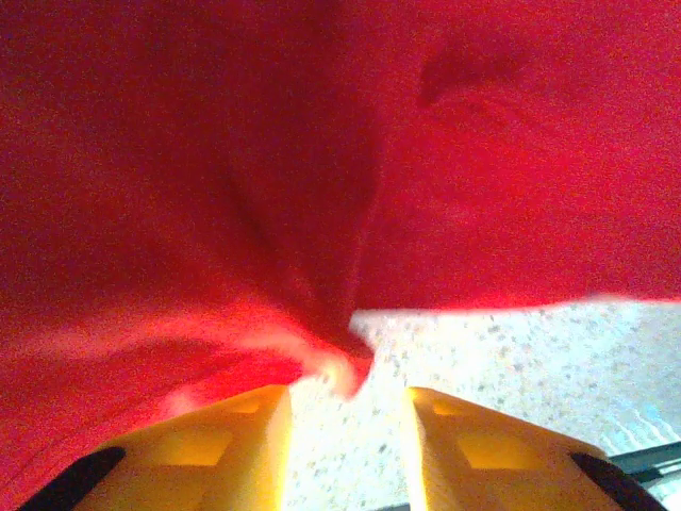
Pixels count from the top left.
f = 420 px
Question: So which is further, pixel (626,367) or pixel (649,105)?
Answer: Pixel (626,367) lies farther out.

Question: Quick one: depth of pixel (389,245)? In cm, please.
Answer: Roughly 9.3 centimeters.

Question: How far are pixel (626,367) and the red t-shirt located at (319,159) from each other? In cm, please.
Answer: Somewhere around 22.5 centimeters.

